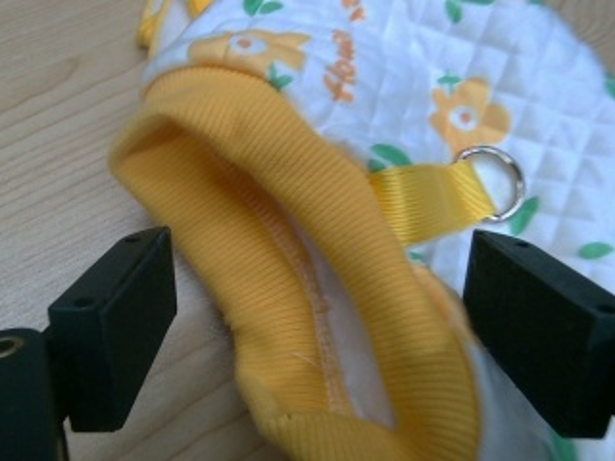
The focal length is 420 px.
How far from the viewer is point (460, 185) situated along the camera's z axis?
0.13 meters

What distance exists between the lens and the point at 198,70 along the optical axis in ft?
0.35

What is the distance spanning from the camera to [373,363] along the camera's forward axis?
0.306 feet

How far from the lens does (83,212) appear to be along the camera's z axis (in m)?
0.12

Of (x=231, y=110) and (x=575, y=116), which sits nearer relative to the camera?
(x=231, y=110)

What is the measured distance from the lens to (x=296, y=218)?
9.8 centimetres

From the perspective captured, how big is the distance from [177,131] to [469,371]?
8.7 cm

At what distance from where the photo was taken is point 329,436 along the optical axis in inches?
3.24

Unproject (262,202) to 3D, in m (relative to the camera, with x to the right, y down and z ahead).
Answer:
(-0.012, -0.007, 0.109)

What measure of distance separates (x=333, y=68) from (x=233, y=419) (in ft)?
0.32

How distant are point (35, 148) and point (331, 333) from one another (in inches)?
4.34

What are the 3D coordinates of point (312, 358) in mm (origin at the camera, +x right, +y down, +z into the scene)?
(1, 31, 101)

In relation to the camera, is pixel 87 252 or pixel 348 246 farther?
pixel 87 252

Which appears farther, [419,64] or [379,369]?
[419,64]

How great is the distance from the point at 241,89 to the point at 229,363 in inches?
2.88

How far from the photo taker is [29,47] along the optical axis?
142mm

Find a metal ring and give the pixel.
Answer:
(492, 183)

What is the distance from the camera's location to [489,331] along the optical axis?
8.6 centimetres
